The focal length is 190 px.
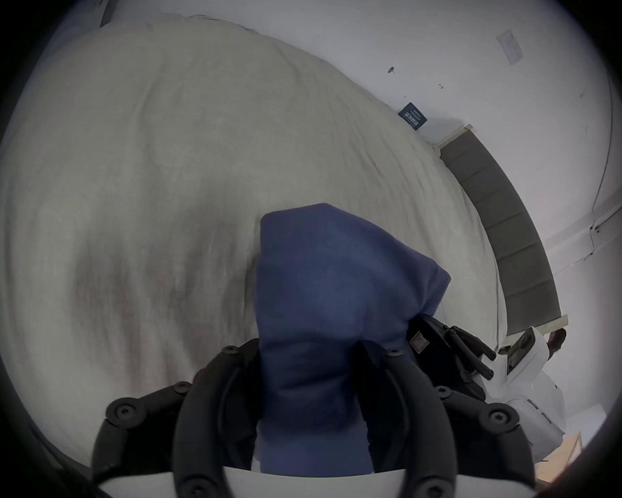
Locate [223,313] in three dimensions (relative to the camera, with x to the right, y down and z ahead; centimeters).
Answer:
(-5.1, 3.7, 10.2)

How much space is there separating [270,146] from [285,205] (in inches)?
2.77

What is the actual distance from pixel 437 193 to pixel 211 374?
602 millimetres

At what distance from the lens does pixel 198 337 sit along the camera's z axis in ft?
0.291

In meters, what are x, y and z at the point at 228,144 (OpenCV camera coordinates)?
(-0.073, -0.092, 0.147)

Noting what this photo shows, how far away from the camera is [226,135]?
149mm

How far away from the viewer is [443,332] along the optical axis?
0.470ft

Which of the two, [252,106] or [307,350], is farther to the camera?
[252,106]

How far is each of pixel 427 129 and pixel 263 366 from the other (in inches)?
54.94

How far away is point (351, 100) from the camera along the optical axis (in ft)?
1.327

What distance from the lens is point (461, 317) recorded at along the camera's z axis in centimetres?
29.6

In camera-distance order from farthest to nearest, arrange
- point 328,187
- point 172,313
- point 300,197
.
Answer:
point 328,187, point 300,197, point 172,313

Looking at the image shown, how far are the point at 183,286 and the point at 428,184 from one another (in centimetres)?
54.8

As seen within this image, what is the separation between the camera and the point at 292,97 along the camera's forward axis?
0.243m

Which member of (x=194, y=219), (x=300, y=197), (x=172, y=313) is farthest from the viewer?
(x=300, y=197)

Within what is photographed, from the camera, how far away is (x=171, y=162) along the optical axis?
0.113m

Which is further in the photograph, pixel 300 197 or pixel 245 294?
pixel 300 197

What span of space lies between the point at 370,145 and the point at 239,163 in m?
0.266

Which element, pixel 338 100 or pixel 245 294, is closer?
pixel 245 294

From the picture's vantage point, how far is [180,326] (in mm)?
86

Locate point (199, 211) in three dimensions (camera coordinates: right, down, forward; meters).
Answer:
(-0.074, -0.025, 0.115)

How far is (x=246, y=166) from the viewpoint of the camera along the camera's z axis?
5.92 inches

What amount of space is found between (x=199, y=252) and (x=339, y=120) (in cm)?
31.6
